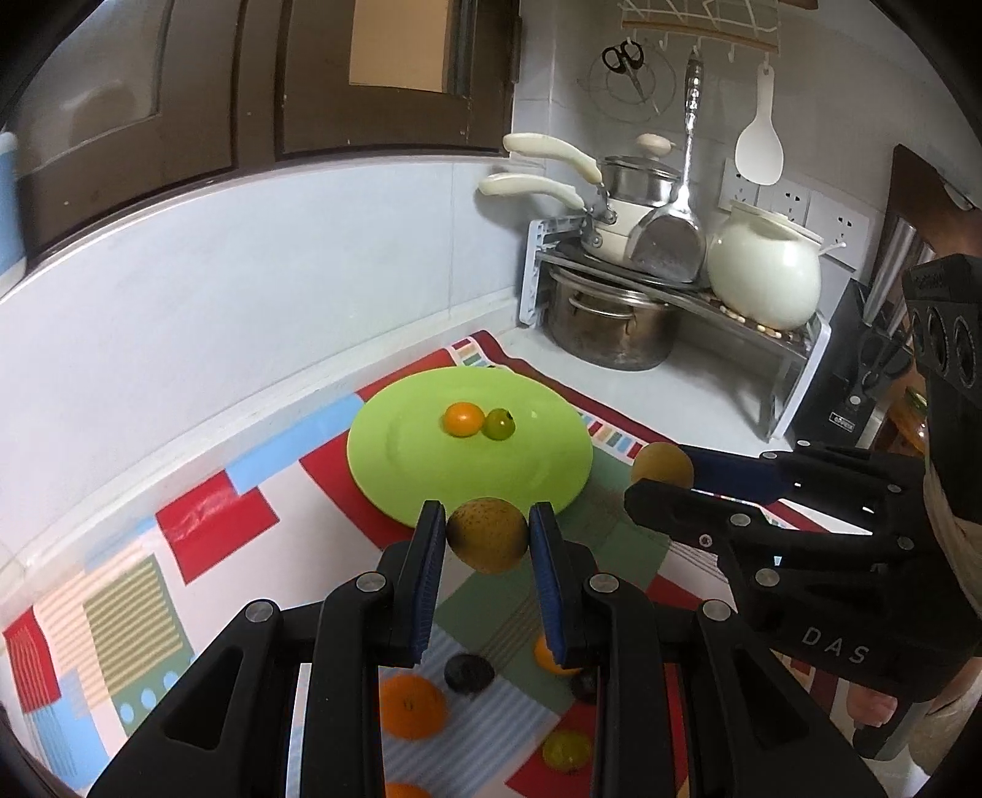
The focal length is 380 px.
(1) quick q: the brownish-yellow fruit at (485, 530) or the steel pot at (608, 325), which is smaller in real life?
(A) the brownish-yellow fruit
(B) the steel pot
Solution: A
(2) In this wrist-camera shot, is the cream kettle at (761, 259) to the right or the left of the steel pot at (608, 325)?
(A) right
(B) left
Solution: A
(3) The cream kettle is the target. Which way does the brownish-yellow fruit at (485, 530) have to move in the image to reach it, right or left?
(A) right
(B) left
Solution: A
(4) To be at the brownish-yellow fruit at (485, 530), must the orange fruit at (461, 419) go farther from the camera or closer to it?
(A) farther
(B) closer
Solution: B
